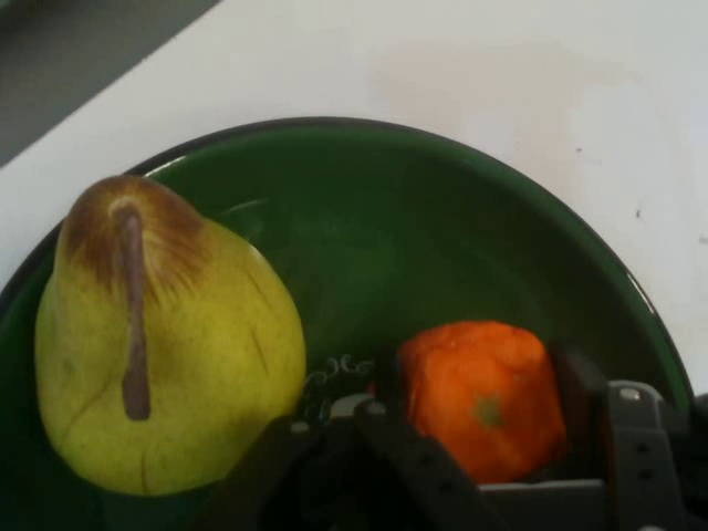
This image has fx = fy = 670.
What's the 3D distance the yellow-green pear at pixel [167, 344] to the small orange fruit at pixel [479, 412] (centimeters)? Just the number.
7
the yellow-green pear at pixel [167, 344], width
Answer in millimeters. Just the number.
74
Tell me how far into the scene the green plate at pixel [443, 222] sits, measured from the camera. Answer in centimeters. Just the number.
25
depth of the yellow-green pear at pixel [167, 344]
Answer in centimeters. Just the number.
15
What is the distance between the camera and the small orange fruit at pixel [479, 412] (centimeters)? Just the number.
16
